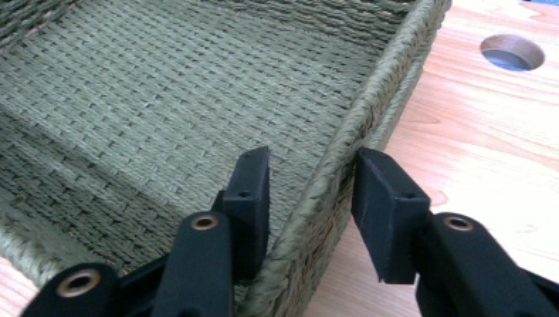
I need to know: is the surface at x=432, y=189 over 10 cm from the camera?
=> Yes.
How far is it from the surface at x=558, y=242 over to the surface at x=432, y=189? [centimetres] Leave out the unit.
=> 7
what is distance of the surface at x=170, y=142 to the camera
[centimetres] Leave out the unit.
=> 24
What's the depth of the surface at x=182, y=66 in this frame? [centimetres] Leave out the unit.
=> 28
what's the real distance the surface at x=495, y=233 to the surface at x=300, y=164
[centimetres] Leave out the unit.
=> 13
